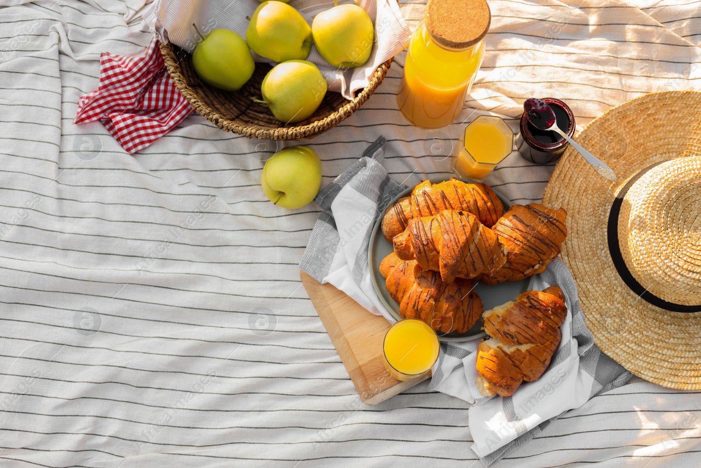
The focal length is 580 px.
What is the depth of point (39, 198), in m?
0.800
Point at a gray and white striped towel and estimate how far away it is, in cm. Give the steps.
Location: (456, 359)
Edges: (316, 198), (568, 409)
Size in the image = sqrt((568 - 316)^2 + (409 - 198)^2) = 329 px
True size: about 41.8 cm
Distance from the camera = focal length * true size / size in the image = 580 * 41.8 / 329 = 73.7 cm
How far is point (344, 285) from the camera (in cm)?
75.1
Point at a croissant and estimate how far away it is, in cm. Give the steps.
Location: (442, 201)
Edges: (385, 214), (497, 197)
Size in the image = sqrt((497 - 385)^2 + (214 - 197)^2) = 113 px
True size: about 13.9 cm
Distance from the camera = focal length * true size / size in the image = 580 * 13.9 / 113 = 71.3 cm
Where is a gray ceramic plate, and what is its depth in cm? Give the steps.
Location: (480, 289)
Edges: (369, 252), (512, 299)
Size in the image = sqrt((512 - 369)^2 + (299 - 252)^2) = 151 px
True size: about 19.2 cm
Distance from the camera = focal length * true size / size in the image = 580 * 19.2 / 151 = 73.7 cm
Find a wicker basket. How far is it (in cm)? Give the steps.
Location: (251, 111)
Edges: (175, 85), (350, 115)
Size in the image = sqrt((350 - 175)^2 + (115 - 85)^2) = 178 px
True size: about 23.3 cm
Distance from the camera = focal length * true size / size in the image = 580 * 23.3 / 178 = 75.9 cm
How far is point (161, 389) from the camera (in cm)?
76.9
